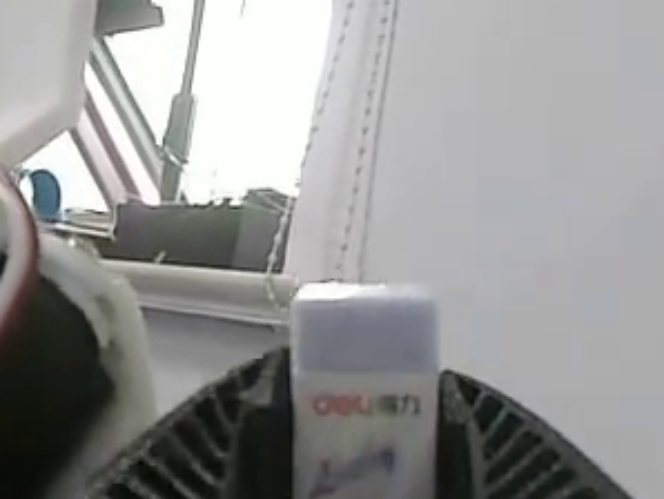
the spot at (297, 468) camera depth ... 12.7 cm
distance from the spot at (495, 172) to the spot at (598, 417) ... 15.8 cm
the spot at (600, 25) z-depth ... 54.8 cm
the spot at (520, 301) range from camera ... 56.1 cm
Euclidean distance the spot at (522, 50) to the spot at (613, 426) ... 22.7 cm
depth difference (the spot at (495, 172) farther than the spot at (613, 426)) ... 8.5 cm
